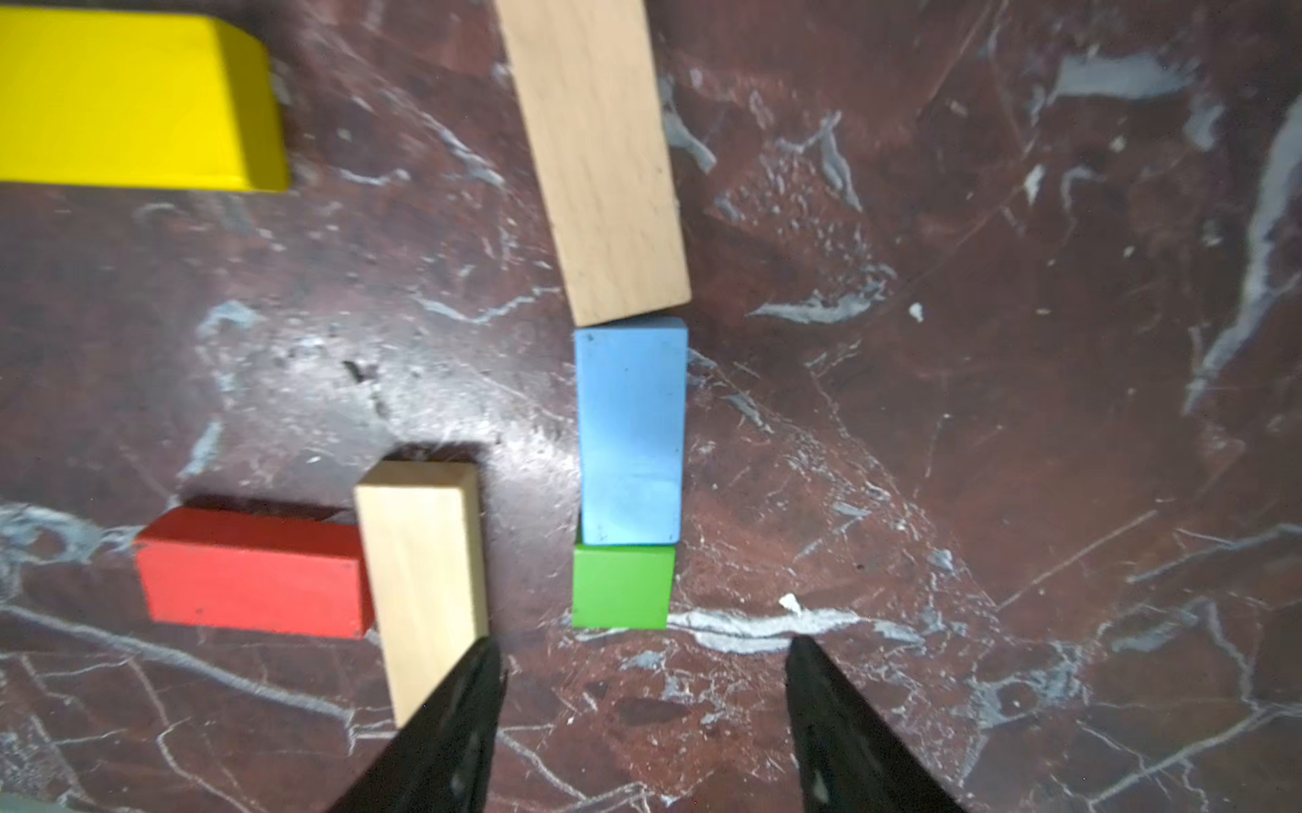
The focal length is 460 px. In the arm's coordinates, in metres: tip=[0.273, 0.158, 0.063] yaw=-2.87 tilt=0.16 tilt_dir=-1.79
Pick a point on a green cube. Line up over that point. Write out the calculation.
Green cube: pixel (621, 577)
Going straight down, the gripper lands at: (633, 537)
Offset right in the picture ≈ -0.004 m
Offset up in the picture ≈ -0.013 m
Picture right, in the arm's axes = (cos(yaw), sin(yaw)) = (cos(-2.87), sin(-2.87)) = (-0.963, -0.268)
Picture up, in the arm's axes = (-sin(yaw), cos(yaw)) = (0.268, -0.963)
Move = offset right × picture right + offset up × picture up = -0.004 × (-0.963, -0.268) + (-0.013) × (0.268, -0.963) = (0.000, 0.014) m
New position = tip + move = (0.273, 0.158) + (0.000, 0.014) = (0.273, 0.172) m
Length of the move = √(0.000² + 0.014²) = 0.014 m
Lined up to begin with (within 0.02 m)? 0.014 < 0.02, so yes
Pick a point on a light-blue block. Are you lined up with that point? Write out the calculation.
Light-blue block: pixel (630, 357)
Going straight down, the gripper lands at: (633, 537)
Offset right in the picture ≈ -0.001 m
Offset up in the picture ≈ 0.051 m
Picture right, in the arm's axes = (cos(yaw), sin(yaw)) = (cos(-2.87), sin(-2.87)) = (-0.963, -0.268)
Picture up, in the arm's axes = (-sin(yaw), cos(yaw)) = (0.268, -0.963)
Move = offset right × picture right + offset up × picture up = -0.001 × (-0.963, -0.268) + 0.051 × (0.268, -0.963) = (0.015, -0.049) m
New position = tip + move = (0.273, 0.158) + (0.015, -0.049) = (0.288, 0.109) m
Length of the move = √(0.015² + (-0.049)²) = 0.051 m
Lined up (within 0.02 m)? 0.051 ≥ 0.02, so no
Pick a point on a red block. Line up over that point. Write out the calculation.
Red block: pixel (237, 571)
Going straight down, the gripper lands at: (633, 537)
Offset right in the picture ≈ -0.116 m
Offset up in the picture ≈ -0.010 m
Picture right, in the arm's axes = (cos(yaw), sin(yaw)) = (cos(-2.87), sin(-2.87)) = (-0.963, -0.268)
Picture up, in the arm's axes = (-sin(yaw), cos(yaw)) = (0.268, -0.963)
Move = offset right × picture right + offset up × picture up = -0.116 × (-0.963, -0.268) + (-0.010) × (0.268, -0.963) = (0.109, 0.041) m
New position = tip + move = (0.273, 0.158) + (0.109, 0.041) = (0.382, 0.199) m
Length of the move = √(0.109² + 0.041²) = 0.116 m
Lined up to begin with (within 0.02 m)? 0.116 ≥ 0.02, so no
